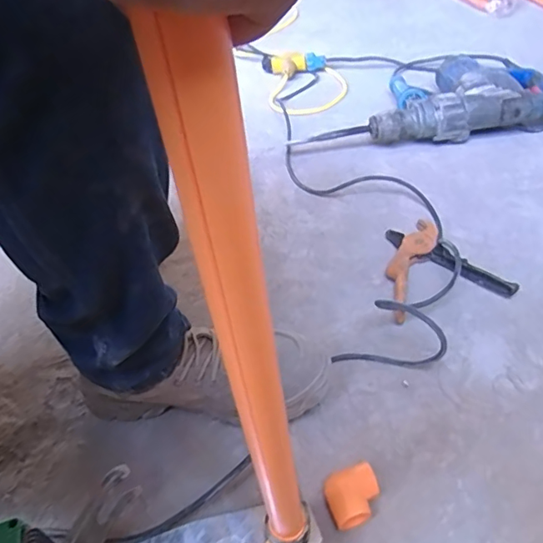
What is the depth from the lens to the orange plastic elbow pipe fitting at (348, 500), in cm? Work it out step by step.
Edges: (342, 469), (362, 524)
True size across the line of sight: about 5.7 cm
Size in pixels = sqrt((362 - 342)^2 + (524 - 469)^2) = 59 px
Focal length: about 510 px
Distance = focal length * true size / size in pixels = 510 * 5.7 / 59 = 49.3 cm
